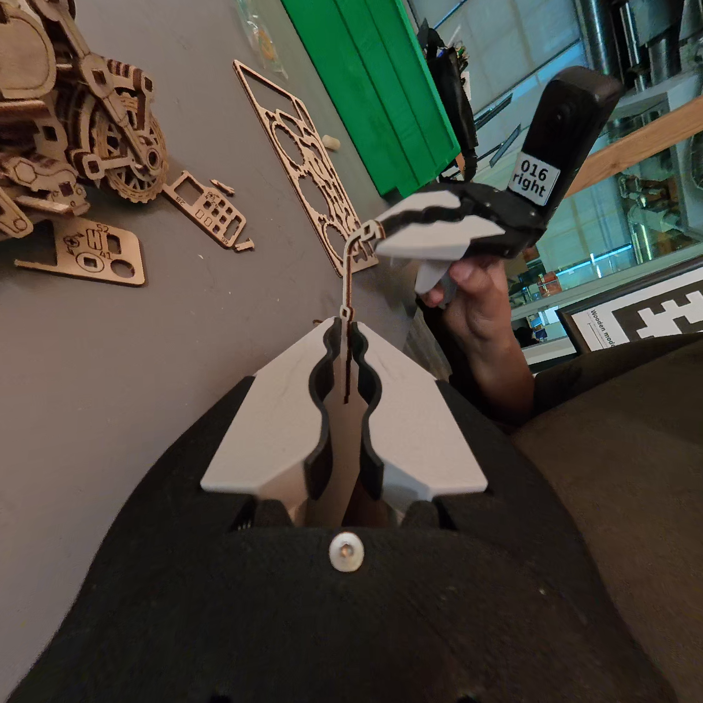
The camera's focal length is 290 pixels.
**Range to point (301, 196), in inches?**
8.8 in.

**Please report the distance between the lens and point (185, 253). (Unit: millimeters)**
132 mm.

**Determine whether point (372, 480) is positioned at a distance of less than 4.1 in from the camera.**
Yes.

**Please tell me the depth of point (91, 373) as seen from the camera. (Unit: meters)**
0.092 m.

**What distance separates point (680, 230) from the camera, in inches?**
128.7 in.

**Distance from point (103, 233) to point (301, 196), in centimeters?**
15.0 cm.

